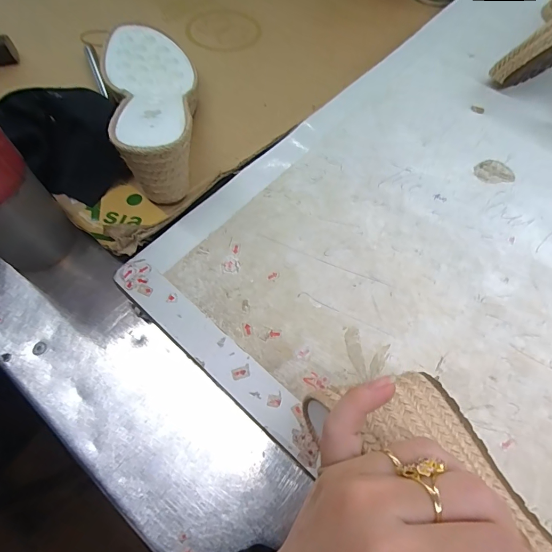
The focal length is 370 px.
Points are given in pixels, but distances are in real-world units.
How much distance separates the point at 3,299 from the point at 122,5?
40.7 cm

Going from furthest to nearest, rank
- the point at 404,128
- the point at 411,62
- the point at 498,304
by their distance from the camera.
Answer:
the point at 411,62, the point at 404,128, the point at 498,304

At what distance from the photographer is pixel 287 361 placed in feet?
0.798

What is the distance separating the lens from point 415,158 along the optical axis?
1.080ft

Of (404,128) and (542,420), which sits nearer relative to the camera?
(542,420)

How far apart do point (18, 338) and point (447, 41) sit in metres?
0.505

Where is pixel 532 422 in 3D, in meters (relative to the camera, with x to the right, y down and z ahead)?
(0.157, 0.090, 0.226)

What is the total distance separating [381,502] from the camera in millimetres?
136

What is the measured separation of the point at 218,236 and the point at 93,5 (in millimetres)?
376

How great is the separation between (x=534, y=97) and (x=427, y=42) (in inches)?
5.01

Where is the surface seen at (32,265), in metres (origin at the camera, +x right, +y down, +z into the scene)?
(-0.196, -0.009, 0.297)

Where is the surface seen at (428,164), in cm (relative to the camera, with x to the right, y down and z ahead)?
(13.5, -9.8, 32.5)

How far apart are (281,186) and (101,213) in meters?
0.148

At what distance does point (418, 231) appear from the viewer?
294 mm

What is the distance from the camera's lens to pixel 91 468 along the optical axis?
0.231 m

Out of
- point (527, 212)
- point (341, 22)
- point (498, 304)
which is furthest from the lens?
point (341, 22)

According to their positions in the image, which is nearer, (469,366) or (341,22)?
(469,366)

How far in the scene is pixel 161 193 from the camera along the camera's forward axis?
286 mm

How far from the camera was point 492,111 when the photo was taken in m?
0.357

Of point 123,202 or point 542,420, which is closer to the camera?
point 542,420

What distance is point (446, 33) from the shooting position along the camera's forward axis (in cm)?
41.4

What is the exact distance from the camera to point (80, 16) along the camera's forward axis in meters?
0.431

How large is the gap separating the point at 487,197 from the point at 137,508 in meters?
0.343
